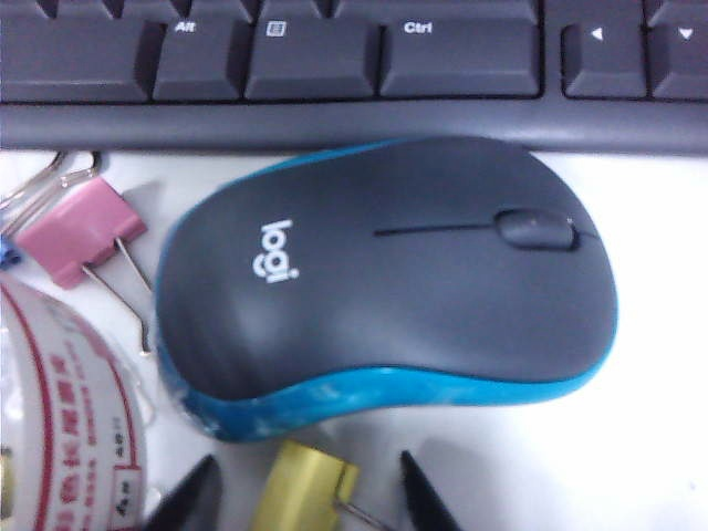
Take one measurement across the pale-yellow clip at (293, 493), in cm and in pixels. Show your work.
Actual span ≈ 1.5 cm
Edge pixels: (267, 483), (336, 510)
Span in the image = sqrt((336 - 267)^2 + (510 - 483)^2) = 74 px
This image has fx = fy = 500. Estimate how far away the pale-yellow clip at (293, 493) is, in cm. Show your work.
Distance from the camera = focal length * actual span / span in the image = 500 * 1.5 / 74 = 10.1 cm
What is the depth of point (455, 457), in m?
0.11
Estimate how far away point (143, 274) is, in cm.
13.0
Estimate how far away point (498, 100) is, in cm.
11.9
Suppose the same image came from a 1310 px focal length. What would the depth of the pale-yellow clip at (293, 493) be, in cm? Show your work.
Distance from the camera = focal length * actual span / span in the image = 1310 * 1.5 / 74 = 26.6 cm
